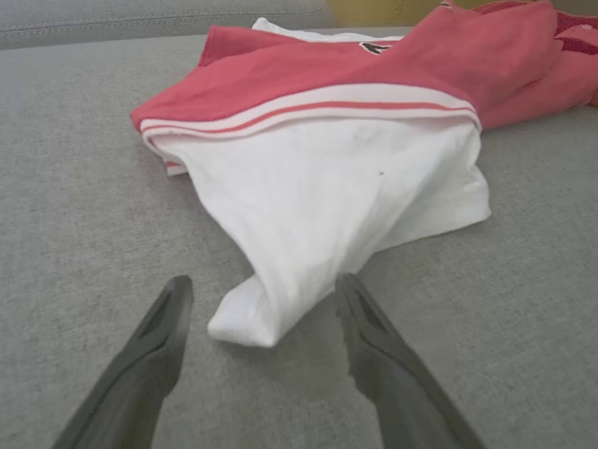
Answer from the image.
Operator: Estimate the real-world distance between the spot at pixel x=454, y=182 and the spot at pixel x=513, y=141. (in millimeters) Format: JSON
Robot: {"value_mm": 97}
Operator: Distance of the spot at pixel x=513, y=141 from the lens, in millimeters? Format: JSON
Robot: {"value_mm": 235}
Operator: Checking: how far is the spot at pixel x=483, y=150 from my camera right now, in millimeters? Format: JSON
Robot: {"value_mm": 221}
Operator: How far off is the spot at pixel x=560, y=95 from whoever took this picture, in millimeters? Format: JSON
Robot: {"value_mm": 246}
Operator: Report the point-to-point distance between the spot at pixel x=451, y=241 and the spot at pixel x=520, y=93. (in millimeters) Format: JSON
Robot: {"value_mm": 118}
Operator: Length of the straight line joining the spot at pixel x=560, y=95 and the spot at pixel x=483, y=150, in millimeters? Format: JSON
Robot: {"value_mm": 74}
Operator: What distance separates the spot at pixel x=451, y=241 from the camera, in millimeters? Format: JSON
Robot: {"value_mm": 167}
Operator: Depth to the spot at pixel x=454, y=182, please. (in millimeters) Format: JSON
Robot: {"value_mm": 166}
